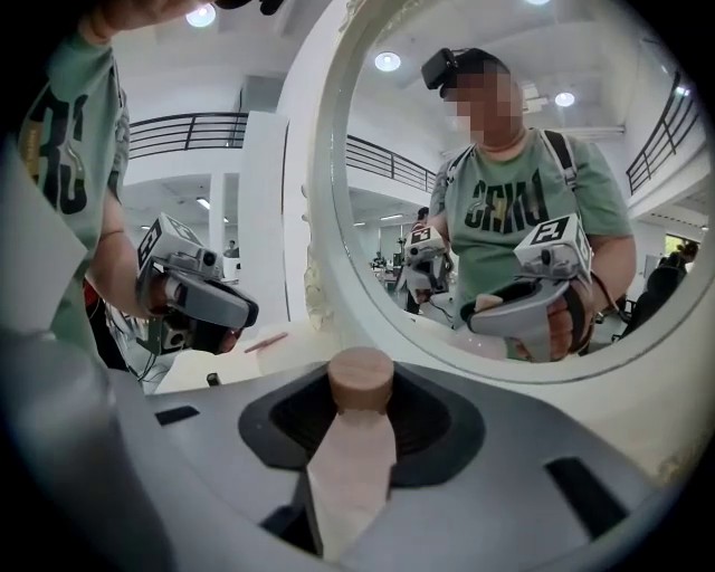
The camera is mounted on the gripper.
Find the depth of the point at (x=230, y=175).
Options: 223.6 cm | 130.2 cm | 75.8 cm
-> 223.6 cm
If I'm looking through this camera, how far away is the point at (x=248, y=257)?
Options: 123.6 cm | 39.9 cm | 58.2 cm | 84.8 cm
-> 84.8 cm
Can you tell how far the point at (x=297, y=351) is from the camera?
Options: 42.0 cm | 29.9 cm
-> 29.9 cm
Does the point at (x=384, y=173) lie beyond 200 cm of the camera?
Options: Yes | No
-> Yes
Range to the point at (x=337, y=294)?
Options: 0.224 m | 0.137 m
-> 0.224 m
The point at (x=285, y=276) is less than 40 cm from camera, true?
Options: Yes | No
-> No
